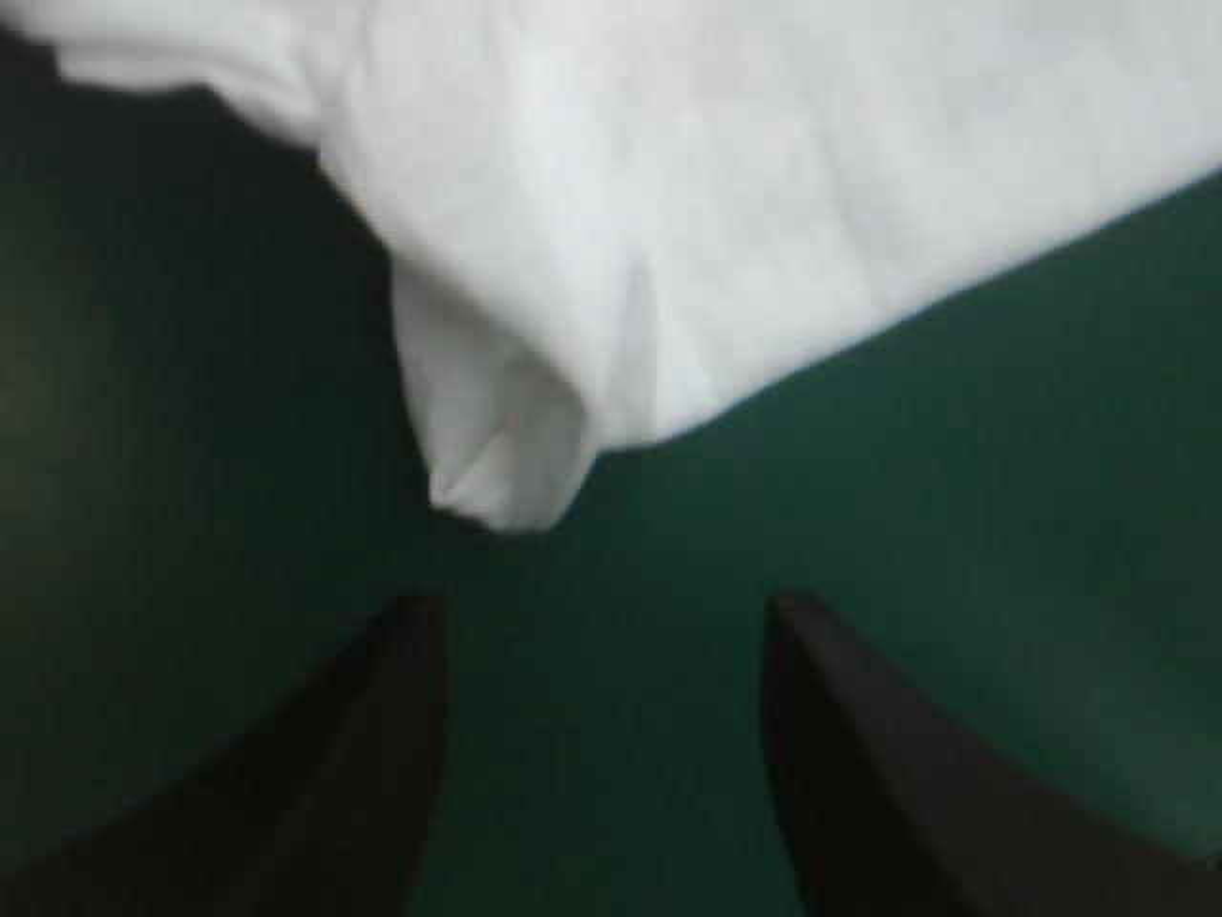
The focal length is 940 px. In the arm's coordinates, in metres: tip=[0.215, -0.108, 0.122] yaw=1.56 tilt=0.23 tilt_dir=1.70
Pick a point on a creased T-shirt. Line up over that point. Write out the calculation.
Creased T-shirt: pixel (642, 209)
Where the gripper would land: (553, 519)
Error right in the image ≈ 0.015 m
Error up in the image ≈ 0.051 m
Image right, in the arm's axes = (cos(yaw), sin(yaw)) = (cos(1.56), sin(1.56)) = (0.011, 1.000)
Image up, in the arm's axes = (-sin(yaw), cos(yaw)) = (-1.000, 0.011)
Move = error right * image right + error up * image up = 0.015 * (0.011, 1.000) + 0.051 * (-1.000, 0.011) = (-0.051, 0.016) m
Goal = tip + move = (0.215, -0.108) + (-0.051, 0.016) = (0.164, -0.092) m
Distance to move = sqrt((-0.051)^2 + 0.016^2) = 0.053 m
Lined up already (within 0.02 m)? 0.053 >= 0.02, so no
